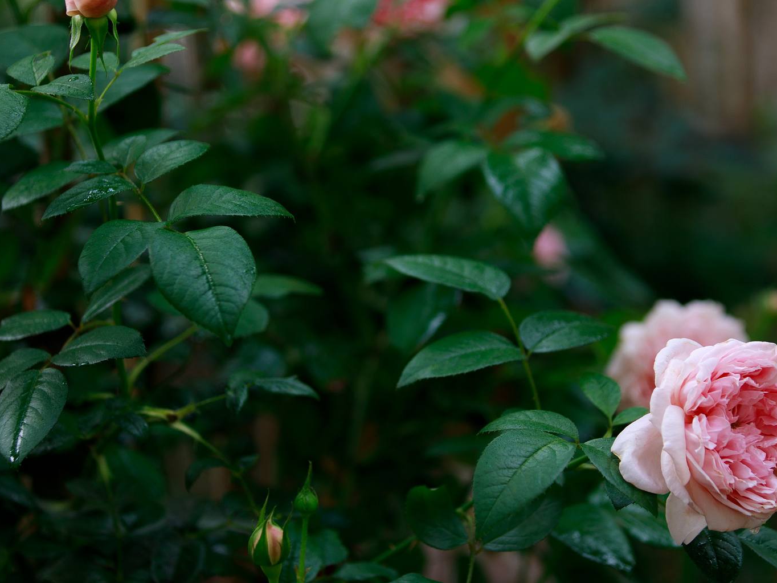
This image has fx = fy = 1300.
the pink rose at column 720, row 435 z distance from camera:
499 millimetres.
